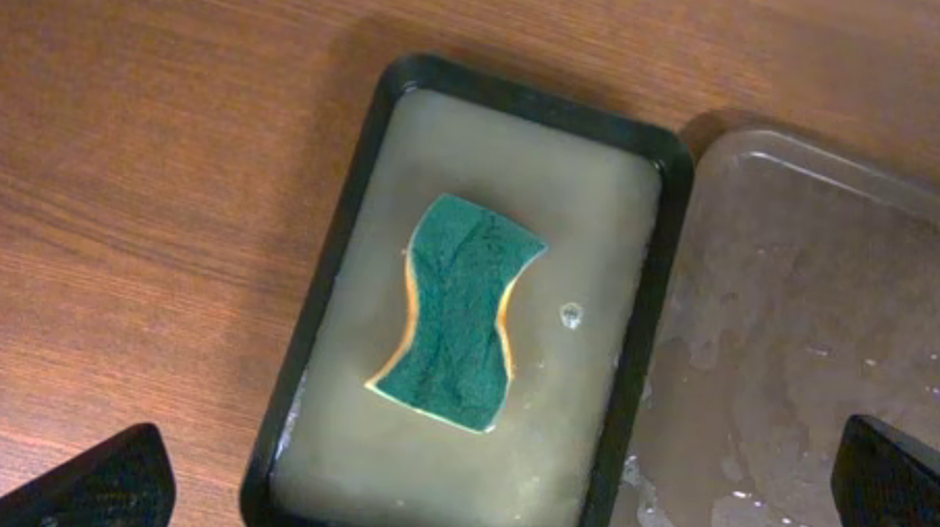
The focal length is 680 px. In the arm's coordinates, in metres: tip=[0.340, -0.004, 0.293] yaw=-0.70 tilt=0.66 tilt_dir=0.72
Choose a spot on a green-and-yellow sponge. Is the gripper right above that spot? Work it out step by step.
Green-and-yellow sponge: at (449, 372)
Going straight down, the gripper lands at: (446, 379)
Error right in the image ≈ 0.002 m
Error up in the image ≈ 0.004 m
Image right, in the arm's axes = (cos(yaw), sin(yaw)) = (cos(-0.70), sin(-0.70)) = (0.765, -0.644)
Image up, in the arm's axes = (-sin(yaw), cos(yaw)) = (0.644, 0.765)
Move = error right × image right + error up × image up = 0.002 × (0.765, -0.644) + 0.004 × (0.644, 0.765) = (0.004, 0.002) m
New position = tip + move = (0.340, -0.004) + (0.004, 0.002) = (0.344, -0.002) m
Length of the move = √(0.004² + 0.002²) = 0.004 m
Lined up (within 0.02 m)? 0.004 < 0.02, so yes
